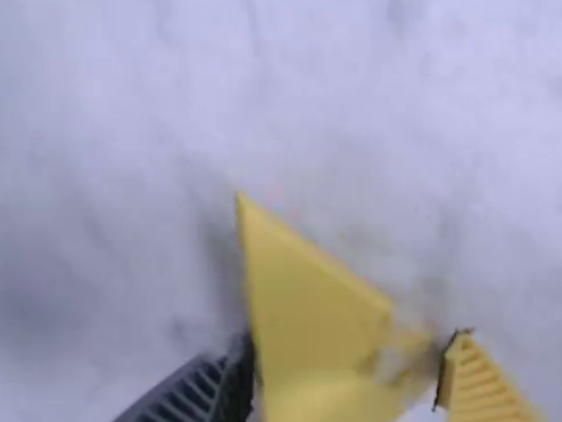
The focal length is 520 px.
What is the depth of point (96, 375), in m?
0.138
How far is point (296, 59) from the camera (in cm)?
10.4
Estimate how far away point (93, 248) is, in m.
0.122
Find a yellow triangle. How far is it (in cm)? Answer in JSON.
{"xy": [320, 321], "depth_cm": 11.5}
